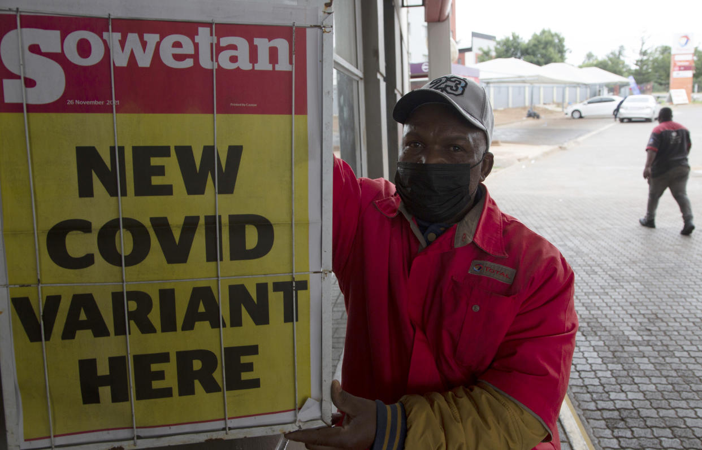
Measure how far the grey baseball cap seen at column 453, row 98 and the man in red jacket seen at column 446, row 295 are from each other. No need to be exact. 41 centimetres
How much farther into the scene does the man in red jacket seen at column 446, row 295 lie than pixel column 79, row 1? No need to be exact. 41 centimetres
Compute the depth of pixel column 235, row 101 in camera coordinates. No need to be exact. 118 centimetres
Estimate the real-world distance between the black face mask seen at column 434, row 189 and pixel column 243, row 158. No need to be exact. 57 centimetres
Find the distance between the black face mask and the camera. No need to be exact. 164 centimetres
Depth reading at the grey baseball cap? No need to be exact. 159 centimetres
Please report the distance between the lens and pixel column 222, row 134. No need to be exact. 118 centimetres
